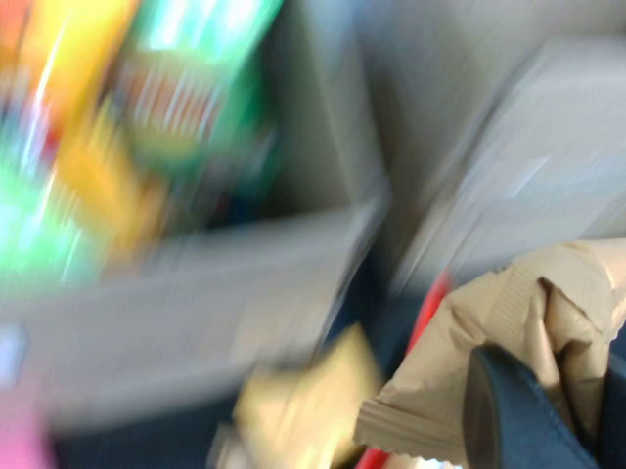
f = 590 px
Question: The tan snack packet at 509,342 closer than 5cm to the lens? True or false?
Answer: false

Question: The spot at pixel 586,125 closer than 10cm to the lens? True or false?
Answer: false

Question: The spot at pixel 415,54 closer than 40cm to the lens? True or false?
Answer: true

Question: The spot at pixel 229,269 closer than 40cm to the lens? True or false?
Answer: true

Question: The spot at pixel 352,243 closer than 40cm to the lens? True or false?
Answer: true

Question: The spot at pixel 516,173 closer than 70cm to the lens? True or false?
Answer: true

